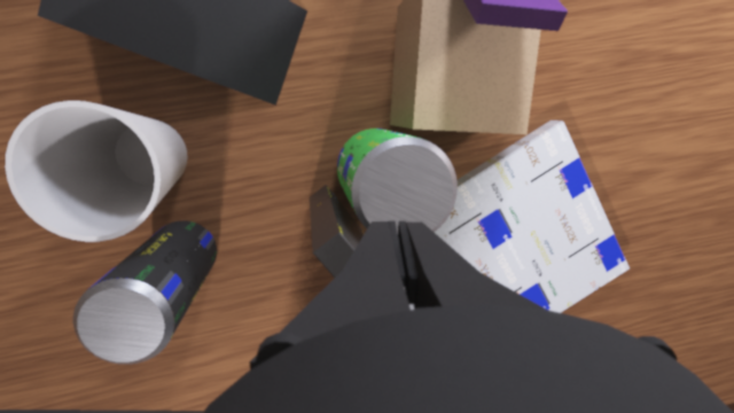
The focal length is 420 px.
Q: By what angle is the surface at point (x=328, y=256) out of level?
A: 0 degrees
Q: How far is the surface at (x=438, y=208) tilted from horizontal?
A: 0 degrees
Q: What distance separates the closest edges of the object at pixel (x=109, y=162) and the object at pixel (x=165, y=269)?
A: 0.017 metres
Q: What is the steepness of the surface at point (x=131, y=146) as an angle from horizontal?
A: 0 degrees
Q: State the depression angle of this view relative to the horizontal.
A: 75 degrees
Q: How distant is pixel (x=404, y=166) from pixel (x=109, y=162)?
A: 0.234 metres
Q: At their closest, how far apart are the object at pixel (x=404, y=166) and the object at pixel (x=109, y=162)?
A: 0.111 metres
